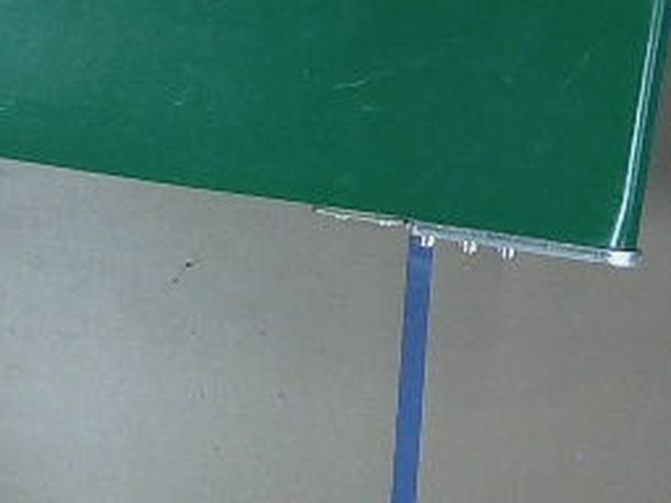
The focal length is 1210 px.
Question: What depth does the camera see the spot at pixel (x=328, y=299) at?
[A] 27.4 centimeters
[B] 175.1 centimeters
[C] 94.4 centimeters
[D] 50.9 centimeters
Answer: D

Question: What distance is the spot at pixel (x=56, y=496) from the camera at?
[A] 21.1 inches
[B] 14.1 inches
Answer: A

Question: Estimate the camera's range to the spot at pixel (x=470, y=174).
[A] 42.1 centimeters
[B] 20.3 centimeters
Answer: A

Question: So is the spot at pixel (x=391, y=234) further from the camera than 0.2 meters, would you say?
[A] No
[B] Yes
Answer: B

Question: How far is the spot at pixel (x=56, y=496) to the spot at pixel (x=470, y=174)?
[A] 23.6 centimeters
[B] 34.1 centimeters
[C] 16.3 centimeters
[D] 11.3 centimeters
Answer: A

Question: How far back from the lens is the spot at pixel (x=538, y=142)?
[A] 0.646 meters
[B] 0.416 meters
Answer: B

